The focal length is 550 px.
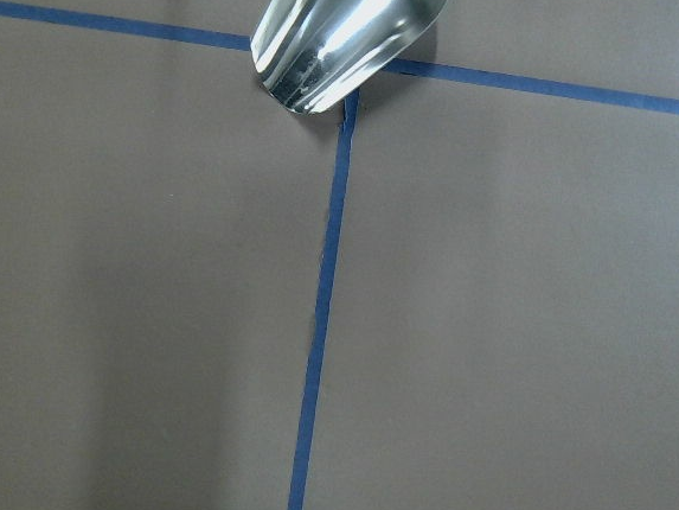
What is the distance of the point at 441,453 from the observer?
0.379 m

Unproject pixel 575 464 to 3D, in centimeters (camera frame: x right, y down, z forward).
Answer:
(16.4, 14.5, 38.3)

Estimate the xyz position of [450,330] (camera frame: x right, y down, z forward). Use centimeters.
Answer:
(7.7, 5.2, 38.1)

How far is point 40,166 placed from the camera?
371mm

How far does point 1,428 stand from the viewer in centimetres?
36.9

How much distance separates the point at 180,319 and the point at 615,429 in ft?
1.020

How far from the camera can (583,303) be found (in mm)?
384

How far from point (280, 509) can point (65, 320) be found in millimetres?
194

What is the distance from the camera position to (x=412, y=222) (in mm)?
380

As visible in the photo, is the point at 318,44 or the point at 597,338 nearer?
the point at 318,44

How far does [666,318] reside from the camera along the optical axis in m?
0.387

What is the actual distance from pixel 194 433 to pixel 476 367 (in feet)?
0.651

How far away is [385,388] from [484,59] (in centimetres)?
23.9

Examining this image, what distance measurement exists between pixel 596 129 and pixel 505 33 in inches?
3.67

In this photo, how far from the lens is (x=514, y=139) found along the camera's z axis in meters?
0.383

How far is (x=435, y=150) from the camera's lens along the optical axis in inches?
15.01

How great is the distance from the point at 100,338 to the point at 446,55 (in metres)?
0.308

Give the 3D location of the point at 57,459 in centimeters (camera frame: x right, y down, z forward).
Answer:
(-19.1, 13.8, 37.0)

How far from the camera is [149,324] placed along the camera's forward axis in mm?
373
